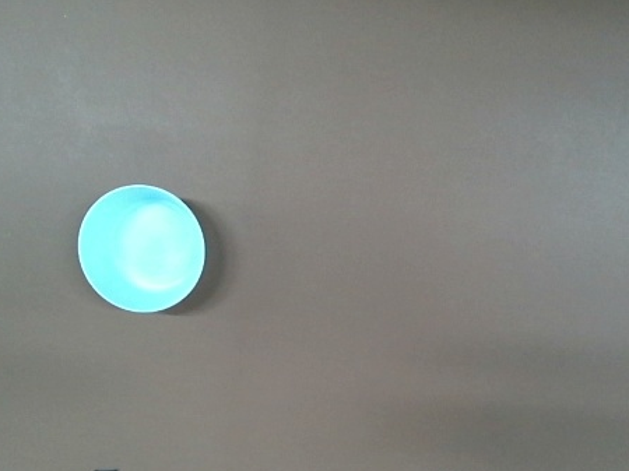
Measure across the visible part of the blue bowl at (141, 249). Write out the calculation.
Actual size ~ 12.1 cm
Opposite edges: (141, 185), (141, 312)
Size in the image = 312 - 185 = 127 px
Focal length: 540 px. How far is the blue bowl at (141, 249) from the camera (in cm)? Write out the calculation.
Distance from the camera = focal length * actual size / size in the image = 540 * 12.1 / 127 = 51.4 cm
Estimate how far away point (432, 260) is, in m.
0.545
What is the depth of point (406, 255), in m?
0.545
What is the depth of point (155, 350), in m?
0.563
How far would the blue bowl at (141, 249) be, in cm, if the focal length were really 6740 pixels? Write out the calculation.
Distance from the camera = focal length * actual size / size in the image = 6740 * 12.1 / 127 = 642.2 cm
